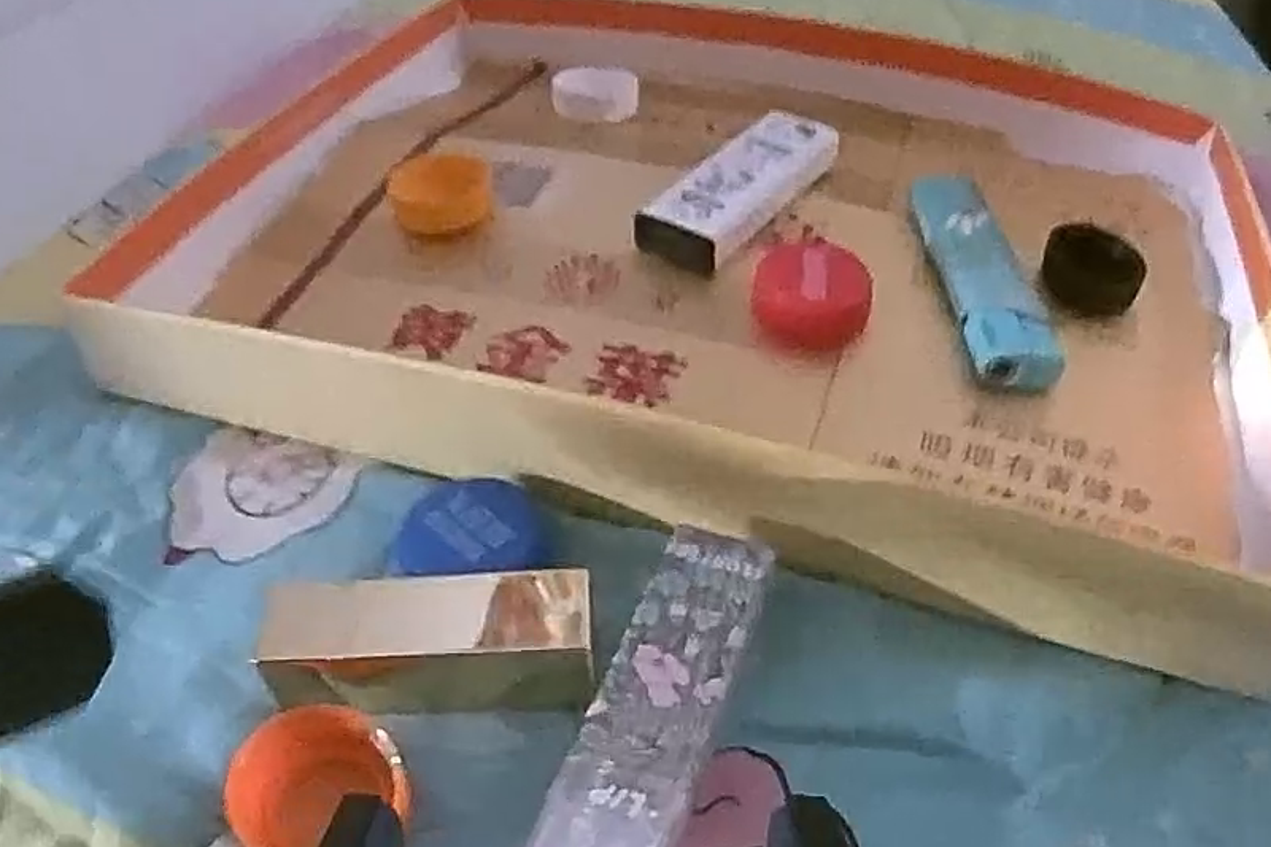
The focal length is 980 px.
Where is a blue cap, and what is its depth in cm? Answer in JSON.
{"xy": [472, 528], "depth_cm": 18.7}
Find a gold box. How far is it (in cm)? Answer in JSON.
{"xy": [429, 647], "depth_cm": 16.6}
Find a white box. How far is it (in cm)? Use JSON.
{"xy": [734, 194], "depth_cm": 25.4}
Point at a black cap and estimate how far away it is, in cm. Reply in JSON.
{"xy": [1092, 269], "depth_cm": 24.1}
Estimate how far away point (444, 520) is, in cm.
18.9
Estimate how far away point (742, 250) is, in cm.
25.7
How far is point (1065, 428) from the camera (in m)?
0.21
